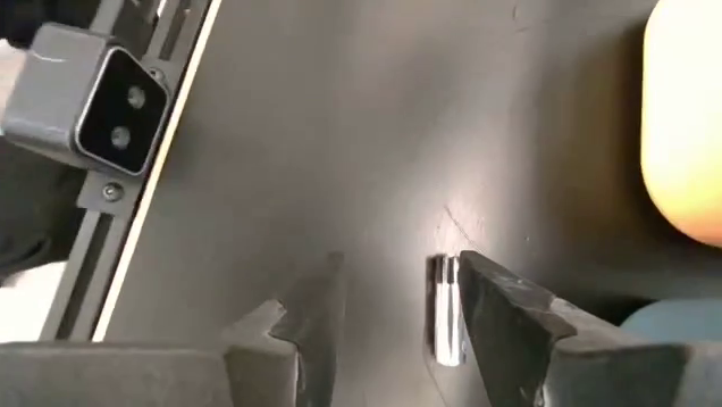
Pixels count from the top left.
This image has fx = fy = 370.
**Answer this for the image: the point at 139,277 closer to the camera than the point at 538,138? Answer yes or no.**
yes

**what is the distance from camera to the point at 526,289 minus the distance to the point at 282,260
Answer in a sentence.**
That's about -10.0cm.

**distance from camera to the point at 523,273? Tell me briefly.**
Estimated at 18.9cm.

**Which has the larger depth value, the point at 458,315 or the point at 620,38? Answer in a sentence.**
The point at 620,38 is more distant.

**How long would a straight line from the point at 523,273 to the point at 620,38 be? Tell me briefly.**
Looks like 15.5cm.

